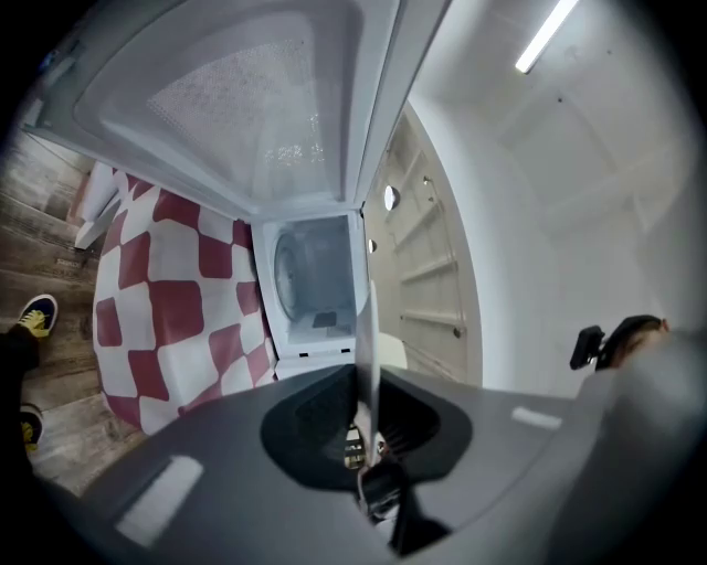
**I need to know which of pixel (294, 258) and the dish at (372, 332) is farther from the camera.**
Pixel (294, 258).

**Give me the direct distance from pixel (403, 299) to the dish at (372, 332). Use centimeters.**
583.4 cm.

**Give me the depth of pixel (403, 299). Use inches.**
222.7 in.

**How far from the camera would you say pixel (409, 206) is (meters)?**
4.303 m.

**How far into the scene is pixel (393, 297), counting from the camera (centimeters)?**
558.7 cm.

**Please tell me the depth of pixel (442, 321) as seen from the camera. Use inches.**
135.9 in.

